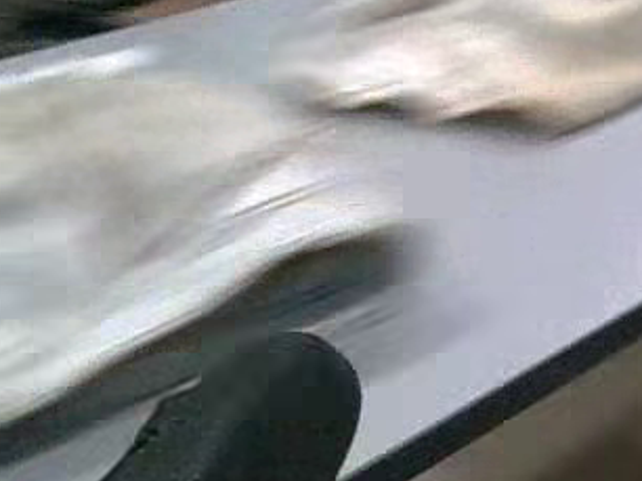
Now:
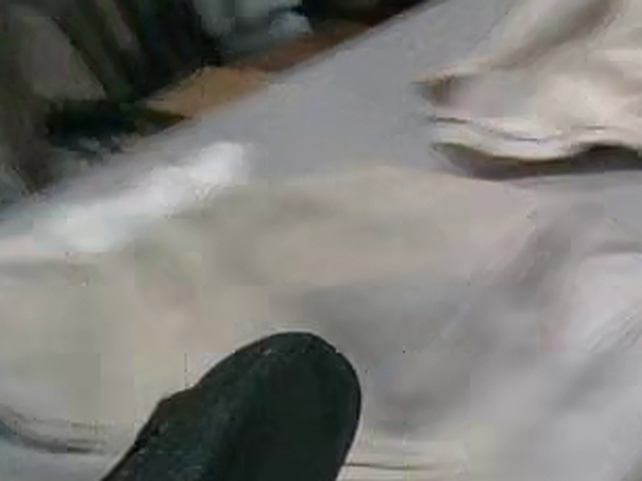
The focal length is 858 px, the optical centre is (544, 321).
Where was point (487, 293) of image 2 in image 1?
[214, 177]
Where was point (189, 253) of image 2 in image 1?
[11, 116]
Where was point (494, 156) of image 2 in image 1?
[316, 94]
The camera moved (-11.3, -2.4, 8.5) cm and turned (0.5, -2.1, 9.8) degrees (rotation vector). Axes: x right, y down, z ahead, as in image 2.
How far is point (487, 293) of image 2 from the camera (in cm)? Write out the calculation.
Match in image 1: (214, 177)
Lens distortion: small
Without the rotation = (214, 177) rotated by (-0.5, 2.1, -9.8) degrees = (231, 241)
Disparity in x = 231 - 487 = -256 px
Pixels from centre = 231 - 544 = -313 px
Depth = (focal length * move right - pixels from centre * move ahead) / disparity = (858 * (-11.3) - (-313) * 8.5) / (-256) = (-9695.4 - (-2660.5)) / (-256) = -7034.9 / (-256) = 27.5 cm
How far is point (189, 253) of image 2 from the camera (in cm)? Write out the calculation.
Match in image 1: (11, 116)
Lens distortion: small
Without the rotation = (11, 116) rotated by (-0.5, 2.1, -9.8) degrees = (29, 217)
Disparity in x = 29 - 189 = -160 px
Pixels from centre = 29 - 544 = -515 px
Depth = (focal length * move right - pixels from centre * move ahead) / disparity = (858 * (-11.3) - (-515) * 8.5) / (-160) = (-9695.4 - (-4377.5)) / (-160) = -5317.9 / (-160) = 33.2 cm
